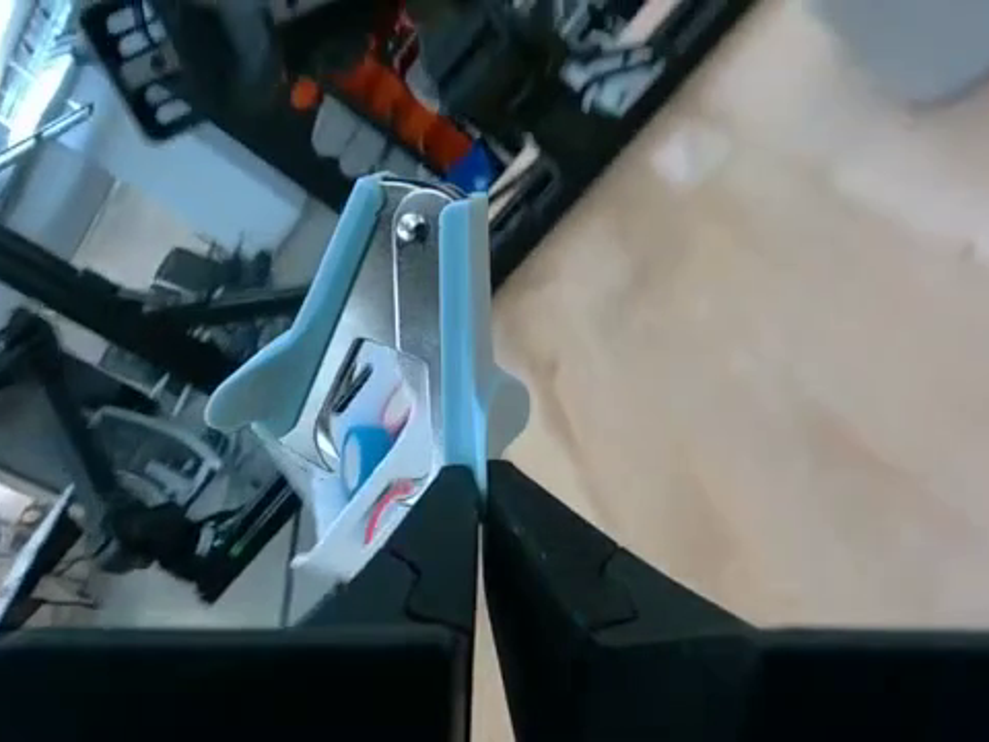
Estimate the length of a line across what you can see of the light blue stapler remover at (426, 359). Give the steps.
True size ≈ 4.5 cm
Edges: (311, 289), (526, 420)
Size in the image = √((526 - 311)² + (420 - 289)²) = 252 px
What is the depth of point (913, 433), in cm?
24.0
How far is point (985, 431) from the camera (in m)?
0.221
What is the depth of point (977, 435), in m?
0.223
